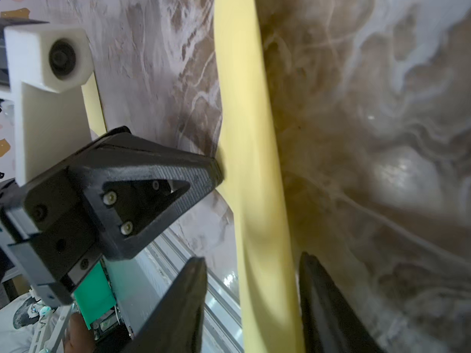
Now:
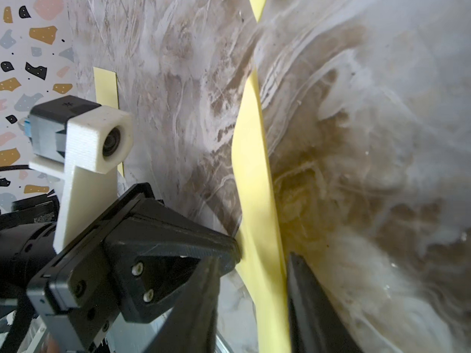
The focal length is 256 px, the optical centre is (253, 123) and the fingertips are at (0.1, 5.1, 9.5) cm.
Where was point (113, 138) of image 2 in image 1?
[65, 56]
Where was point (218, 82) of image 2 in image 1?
out of view
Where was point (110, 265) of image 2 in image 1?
[79, 195]
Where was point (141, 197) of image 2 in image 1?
[115, 134]
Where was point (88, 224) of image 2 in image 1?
[57, 162]
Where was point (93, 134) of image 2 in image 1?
[33, 40]
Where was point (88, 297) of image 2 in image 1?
[51, 223]
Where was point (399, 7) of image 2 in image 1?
out of view
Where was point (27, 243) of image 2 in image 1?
out of view
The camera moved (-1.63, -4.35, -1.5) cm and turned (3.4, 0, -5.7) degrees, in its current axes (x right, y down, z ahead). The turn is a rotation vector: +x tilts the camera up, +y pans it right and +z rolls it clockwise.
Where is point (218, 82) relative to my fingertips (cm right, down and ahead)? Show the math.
Same point in image 1: out of view, so can't triangulate
Estimated depth: about 16.9 cm
Right of the camera: about -2.3 cm
Down from the camera: about -2.5 cm
From the fingertips = (right, down, depth) - fingertips = (-2.3, -2.5, 16.9) - (0.1, 5.1, 9.5) = (-2.4, -7.6, 7.4) cm
Between the fingers? no
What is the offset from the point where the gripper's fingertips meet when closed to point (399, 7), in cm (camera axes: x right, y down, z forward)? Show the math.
Same point in image 1: out of view, so can't triangulate
Estimated depth: about 8.6 cm
Right of the camera: about 4.9 cm
Down from the camera: about -3.6 cm
From the fingertips = (right, down, depth) - fingertips = (4.9, -3.6, 8.6) - (0.1, 5.1, 9.5) = (4.8, -8.7, -0.9) cm
Between the fingers? no
